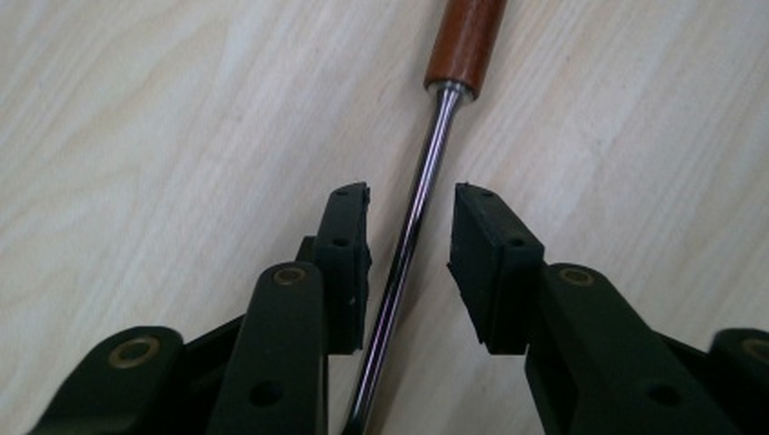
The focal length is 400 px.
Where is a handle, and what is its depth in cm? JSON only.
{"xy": [463, 49], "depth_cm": 10.1}
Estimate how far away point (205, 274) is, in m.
0.127
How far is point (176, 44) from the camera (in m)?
0.131
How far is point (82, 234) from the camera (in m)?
0.128
